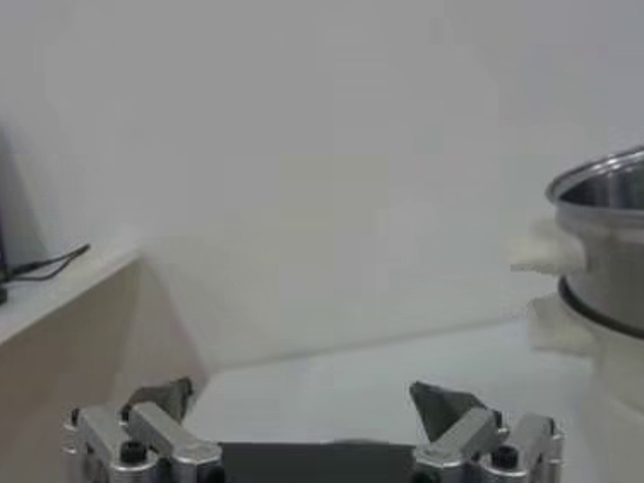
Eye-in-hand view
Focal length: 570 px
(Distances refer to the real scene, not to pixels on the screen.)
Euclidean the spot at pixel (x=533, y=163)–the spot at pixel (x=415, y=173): 0.14m
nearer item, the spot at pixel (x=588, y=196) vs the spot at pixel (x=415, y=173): The spot at pixel (x=588, y=196)
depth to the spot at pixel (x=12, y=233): 0.83m
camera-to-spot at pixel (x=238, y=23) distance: 0.73m
